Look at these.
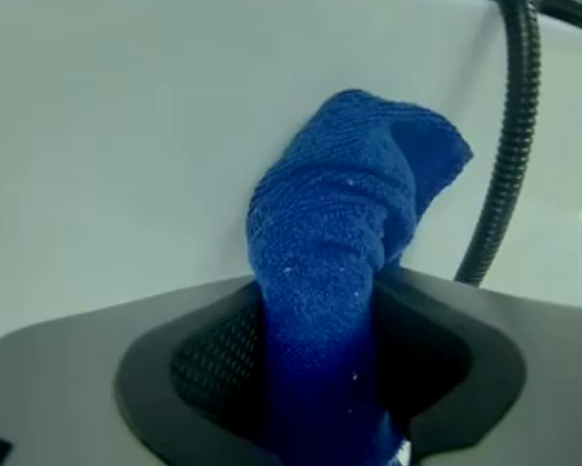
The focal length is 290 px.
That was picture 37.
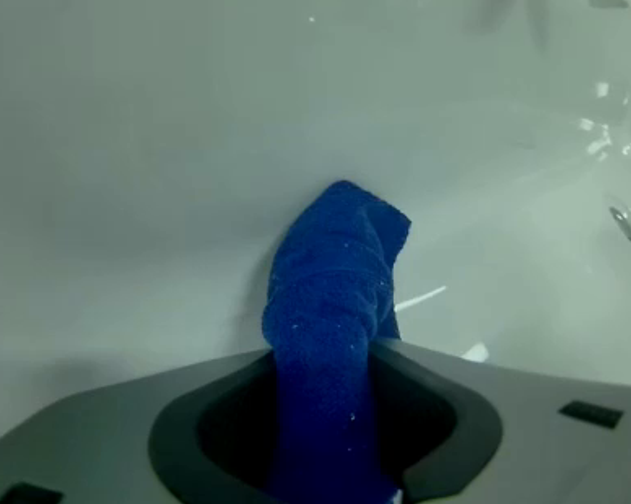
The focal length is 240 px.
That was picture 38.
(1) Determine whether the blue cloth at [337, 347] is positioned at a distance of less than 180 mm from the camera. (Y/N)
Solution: Y
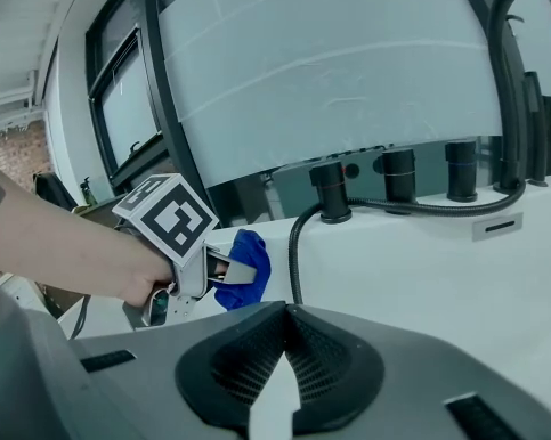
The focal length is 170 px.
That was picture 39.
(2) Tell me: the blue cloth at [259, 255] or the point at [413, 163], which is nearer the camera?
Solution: the point at [413, 163]
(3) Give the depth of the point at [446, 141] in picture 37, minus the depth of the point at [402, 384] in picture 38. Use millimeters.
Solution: 30 mm
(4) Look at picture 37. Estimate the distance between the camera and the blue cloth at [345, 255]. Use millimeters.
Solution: 96 mm
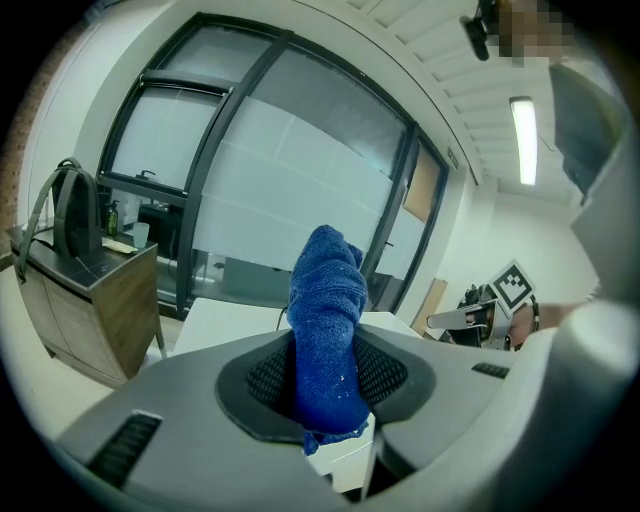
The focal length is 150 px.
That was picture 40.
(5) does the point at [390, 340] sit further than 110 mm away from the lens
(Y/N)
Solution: N
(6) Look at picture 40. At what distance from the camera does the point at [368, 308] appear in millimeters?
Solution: 1833 mm
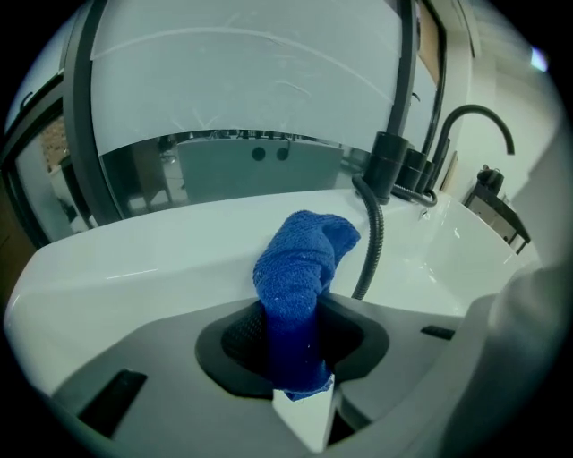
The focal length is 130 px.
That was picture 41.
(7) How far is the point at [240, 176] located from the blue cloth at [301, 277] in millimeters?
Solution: 601 mm
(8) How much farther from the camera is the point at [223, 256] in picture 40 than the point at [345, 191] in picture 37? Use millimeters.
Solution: 948 mm
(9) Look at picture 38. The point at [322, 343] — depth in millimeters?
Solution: 79 mm
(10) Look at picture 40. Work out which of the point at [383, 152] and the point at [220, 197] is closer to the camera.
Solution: the point at [220, 197]
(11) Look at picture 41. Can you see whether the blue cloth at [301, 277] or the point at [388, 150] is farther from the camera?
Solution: the point at [388, 150]
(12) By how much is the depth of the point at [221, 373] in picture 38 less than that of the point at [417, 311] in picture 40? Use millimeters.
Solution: 1746 mm
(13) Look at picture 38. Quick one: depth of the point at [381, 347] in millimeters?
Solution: 87 mm
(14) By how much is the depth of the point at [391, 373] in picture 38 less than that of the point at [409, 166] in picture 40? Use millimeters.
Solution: 1301 mm
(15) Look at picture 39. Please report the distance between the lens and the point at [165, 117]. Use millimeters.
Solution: 747 mm
